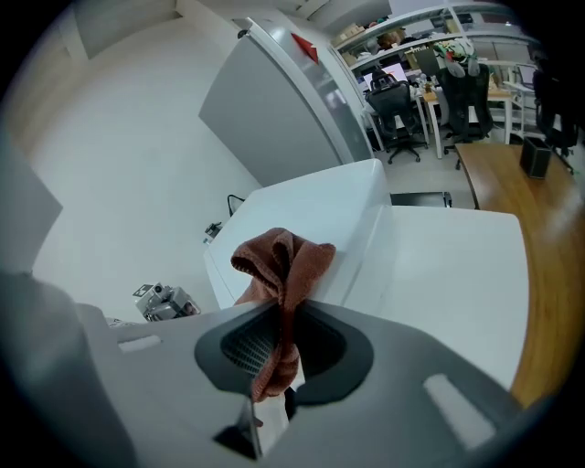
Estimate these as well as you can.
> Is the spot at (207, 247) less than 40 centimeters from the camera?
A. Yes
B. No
B
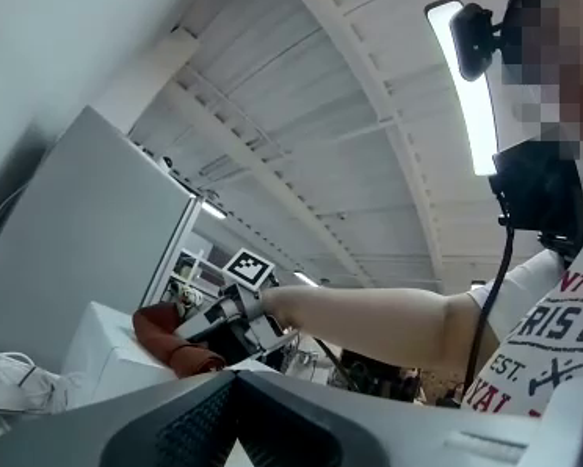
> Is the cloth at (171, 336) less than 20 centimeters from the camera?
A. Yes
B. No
B
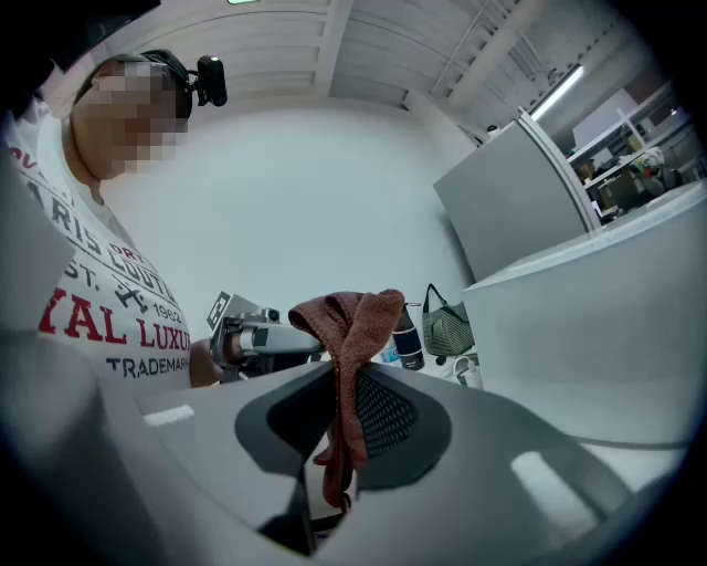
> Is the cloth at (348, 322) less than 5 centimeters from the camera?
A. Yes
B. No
B
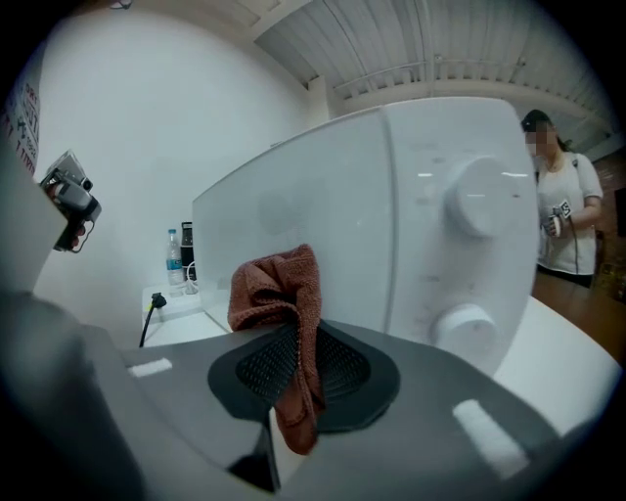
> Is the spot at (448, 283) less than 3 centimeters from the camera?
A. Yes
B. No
B
